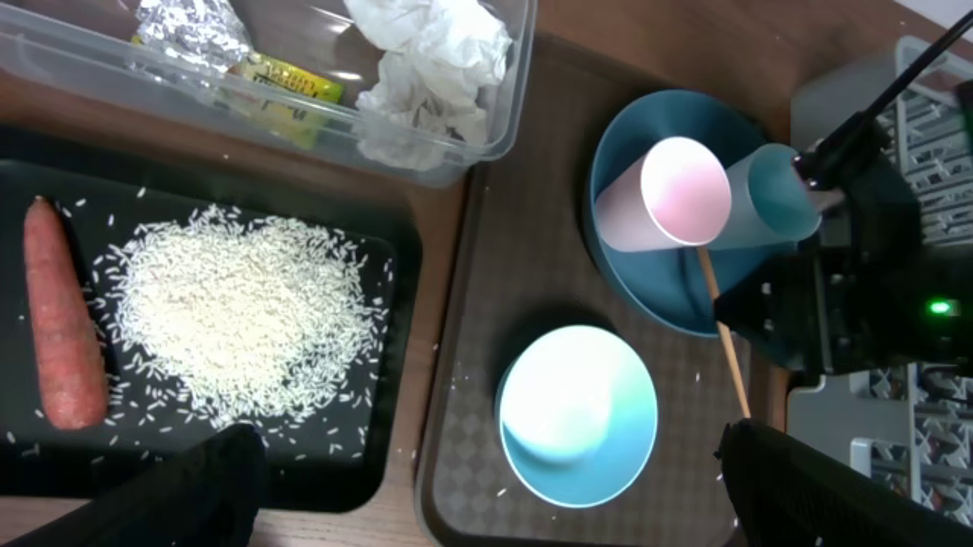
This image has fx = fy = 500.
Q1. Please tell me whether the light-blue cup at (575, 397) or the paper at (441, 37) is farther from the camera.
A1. The light-blue cup.

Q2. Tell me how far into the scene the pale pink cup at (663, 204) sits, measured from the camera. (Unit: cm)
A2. Approximately 34.9 cm.

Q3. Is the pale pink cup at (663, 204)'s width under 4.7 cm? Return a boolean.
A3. False

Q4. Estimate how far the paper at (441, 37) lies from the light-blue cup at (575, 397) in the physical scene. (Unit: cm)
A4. Approximately 27.2 cm.

